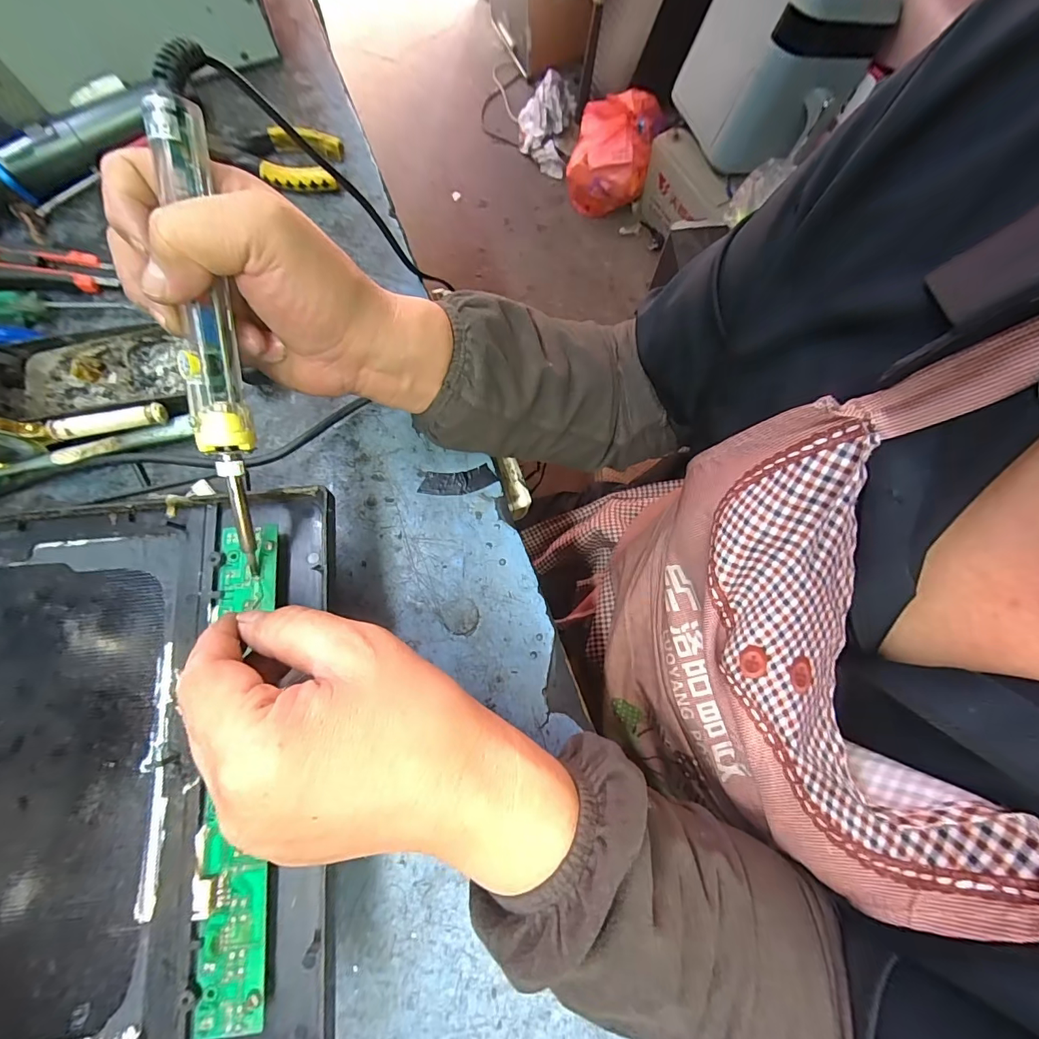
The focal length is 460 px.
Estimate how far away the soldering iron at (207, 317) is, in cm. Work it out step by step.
Opposite edges: (180, 40), (251, 574)
Physical size across the line of sight ≈ 25.2 cm
Size in pixels = √((251 − 180)² + (574 − 40)²) = 539 px
Distance = focal length × physical size / size in pixels = 460 × 25.2 / 539 = 21.5 cm
